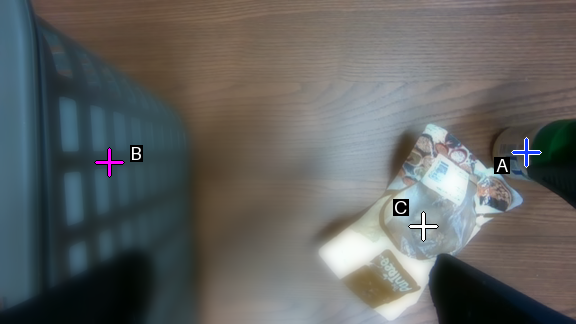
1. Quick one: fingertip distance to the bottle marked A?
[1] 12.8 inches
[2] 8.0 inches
1
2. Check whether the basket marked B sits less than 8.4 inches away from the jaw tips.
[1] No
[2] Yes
2
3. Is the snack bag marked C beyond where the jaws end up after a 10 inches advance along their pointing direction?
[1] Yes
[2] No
2
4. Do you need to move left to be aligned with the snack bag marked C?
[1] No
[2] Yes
1
